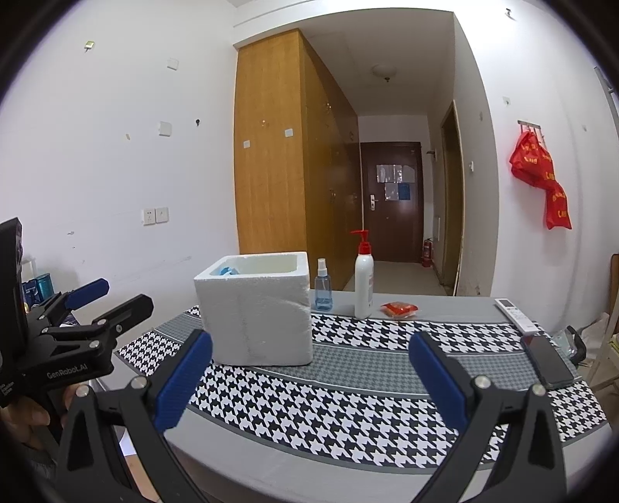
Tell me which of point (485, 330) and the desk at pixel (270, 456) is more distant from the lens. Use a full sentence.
Comparing how far point (485, 330) and the desk at pixel (270, 456) are from the camera, the farther is point (485, 330).
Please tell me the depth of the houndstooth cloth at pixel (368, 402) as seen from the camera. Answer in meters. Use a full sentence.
The distance from the camera to the houndstooth cloth at pixel (368, 402) is 0.281 meters.
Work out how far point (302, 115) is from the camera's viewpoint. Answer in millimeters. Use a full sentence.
Measured from the camera, point (302, 115) is 1451 millimeters away.
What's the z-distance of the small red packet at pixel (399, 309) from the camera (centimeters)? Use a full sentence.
The depth of the small red packet at pixel (399, 309) is 50.9 centimeters.
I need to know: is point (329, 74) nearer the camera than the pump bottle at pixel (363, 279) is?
no
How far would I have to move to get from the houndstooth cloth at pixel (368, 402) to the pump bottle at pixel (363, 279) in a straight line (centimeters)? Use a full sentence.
The Euclidean distance from the houndstooth cloth at pixel (368, 402) to the pump bottle at pixel (363, 279) measures 27.7 centimeters.
